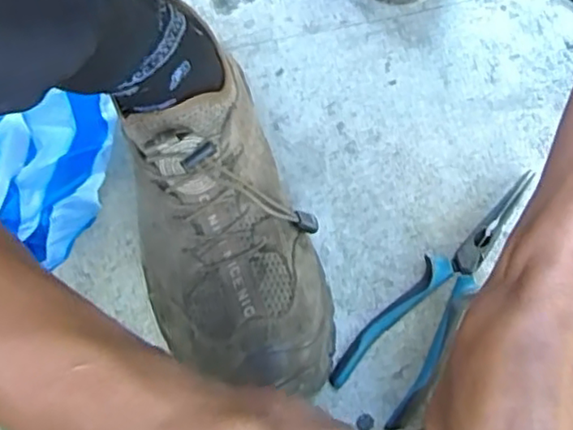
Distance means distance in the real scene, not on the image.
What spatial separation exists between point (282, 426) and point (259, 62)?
33.5cm

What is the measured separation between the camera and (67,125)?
460mm

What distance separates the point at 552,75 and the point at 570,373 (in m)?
0.31

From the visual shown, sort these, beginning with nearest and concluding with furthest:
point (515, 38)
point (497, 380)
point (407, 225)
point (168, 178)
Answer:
point (497, 380)
point (168, 178)
point (407, 225)
point (515, 38)

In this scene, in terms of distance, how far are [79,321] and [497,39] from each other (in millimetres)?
394

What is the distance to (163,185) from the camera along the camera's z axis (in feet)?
1.30

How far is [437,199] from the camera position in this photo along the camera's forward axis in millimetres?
444

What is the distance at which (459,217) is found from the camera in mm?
435

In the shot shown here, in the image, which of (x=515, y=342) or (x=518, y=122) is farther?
(x=518, y=122)

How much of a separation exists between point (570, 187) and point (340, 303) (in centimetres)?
22.6

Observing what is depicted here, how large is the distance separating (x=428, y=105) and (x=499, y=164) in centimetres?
7.6

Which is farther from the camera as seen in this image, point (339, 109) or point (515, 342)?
point (339, 109)

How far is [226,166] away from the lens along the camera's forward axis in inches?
15.25

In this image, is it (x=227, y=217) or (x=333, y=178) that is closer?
(x=227, y=217)

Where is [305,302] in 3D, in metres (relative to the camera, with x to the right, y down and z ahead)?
(0.013, 0.052, 0.387)

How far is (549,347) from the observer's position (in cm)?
23.4

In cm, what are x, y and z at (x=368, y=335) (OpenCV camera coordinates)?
(5.4, 7.6, 40.0)

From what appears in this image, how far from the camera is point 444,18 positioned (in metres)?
0.50

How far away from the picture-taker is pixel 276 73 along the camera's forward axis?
51.1cm

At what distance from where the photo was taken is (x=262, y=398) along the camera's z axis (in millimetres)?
259

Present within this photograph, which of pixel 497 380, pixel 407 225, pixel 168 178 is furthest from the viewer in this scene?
pixel 407 225

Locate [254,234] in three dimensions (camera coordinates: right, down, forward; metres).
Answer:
(-0.018, 0.011, 0.390)

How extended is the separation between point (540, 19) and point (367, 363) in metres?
0.32
